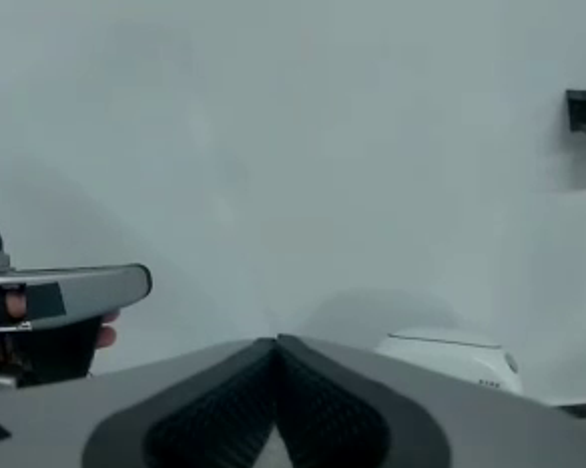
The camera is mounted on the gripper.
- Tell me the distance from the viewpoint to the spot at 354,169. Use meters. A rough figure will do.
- 0.81 m.
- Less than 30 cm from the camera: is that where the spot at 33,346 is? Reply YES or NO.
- YES.
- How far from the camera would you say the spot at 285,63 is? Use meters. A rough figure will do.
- 0.76 m.
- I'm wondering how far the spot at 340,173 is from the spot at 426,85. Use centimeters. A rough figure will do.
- 33 cm.
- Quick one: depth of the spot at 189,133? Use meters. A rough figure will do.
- 0.91 m.
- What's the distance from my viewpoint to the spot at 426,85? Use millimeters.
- 641 mm.
